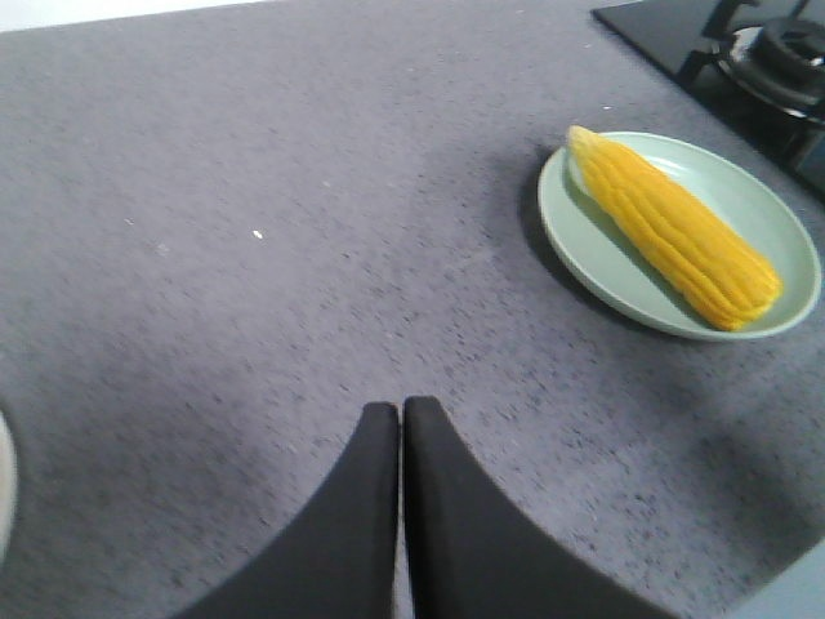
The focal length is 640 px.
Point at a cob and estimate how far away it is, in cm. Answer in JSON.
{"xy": [731, 284], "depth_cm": 38.3}
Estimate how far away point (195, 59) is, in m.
0.509
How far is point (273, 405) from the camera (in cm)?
32.3
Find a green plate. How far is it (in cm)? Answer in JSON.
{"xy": [585, 237], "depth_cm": 43.3}
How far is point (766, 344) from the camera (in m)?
0.410
